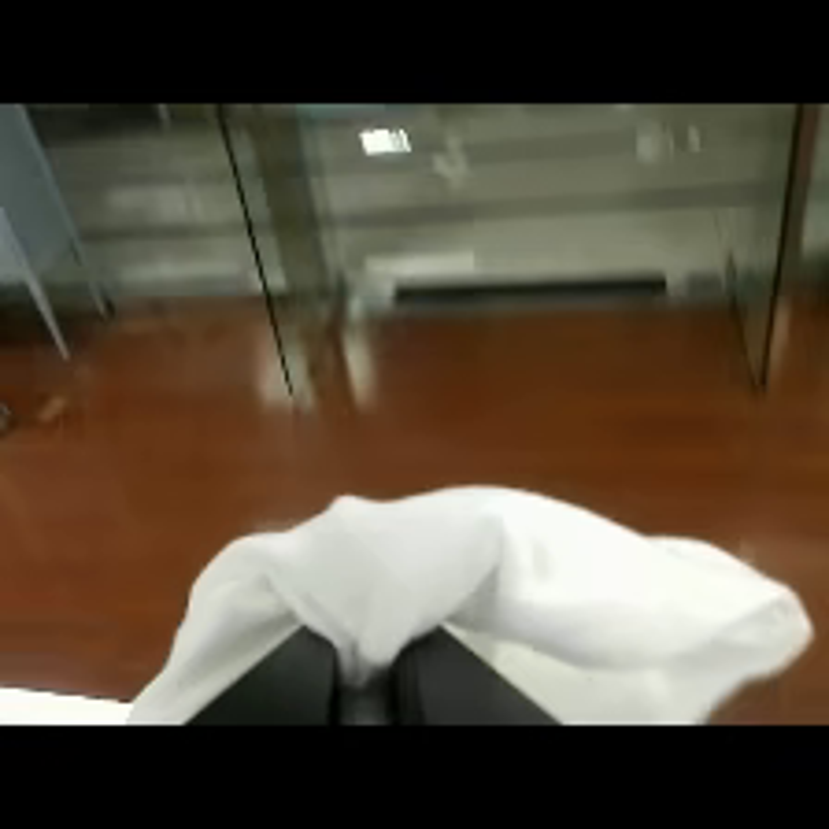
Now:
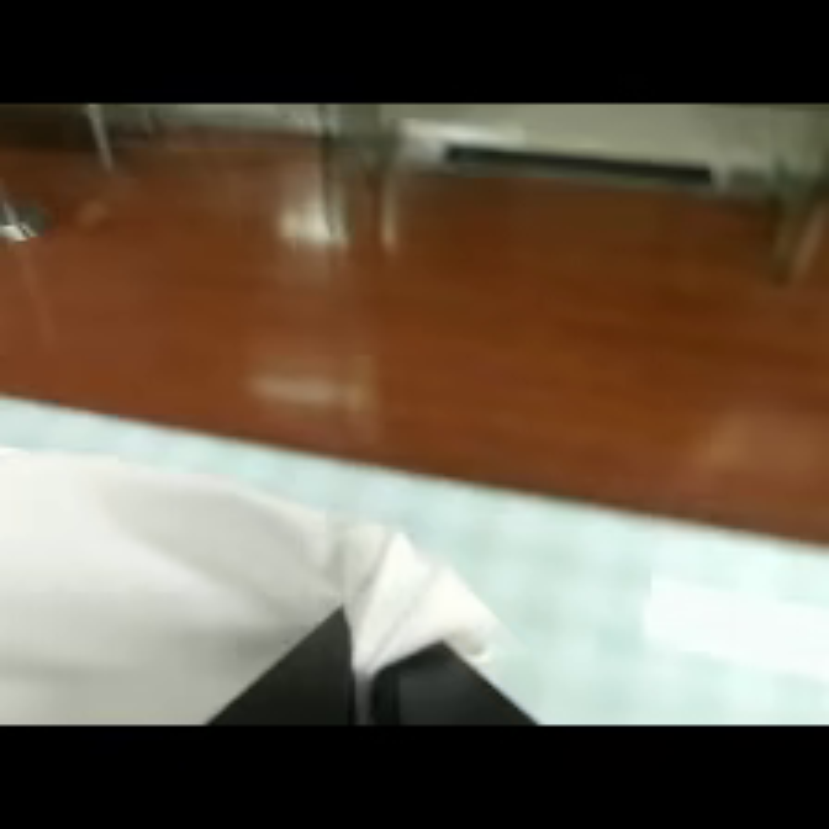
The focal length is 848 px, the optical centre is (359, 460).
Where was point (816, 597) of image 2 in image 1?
out of view
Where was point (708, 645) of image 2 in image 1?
out of view
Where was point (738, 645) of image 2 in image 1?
out of view
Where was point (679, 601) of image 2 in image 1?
out of view
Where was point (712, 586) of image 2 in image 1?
out of view
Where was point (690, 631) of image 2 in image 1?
out of view
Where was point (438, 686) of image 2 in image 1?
on the gripper
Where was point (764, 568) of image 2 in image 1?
out of view
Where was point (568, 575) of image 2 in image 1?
out of view
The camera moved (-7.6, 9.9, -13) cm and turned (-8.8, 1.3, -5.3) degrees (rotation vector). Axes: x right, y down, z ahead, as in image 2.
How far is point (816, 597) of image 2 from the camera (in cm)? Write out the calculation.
Same point in image 1: out of view, so can't triangulate
Estimated depth ≈ 79.9 cm
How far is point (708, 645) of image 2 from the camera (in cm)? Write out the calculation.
Same point in image 1: out of view, so can't triangulate
Estimated depth ≈ 76.9 cm
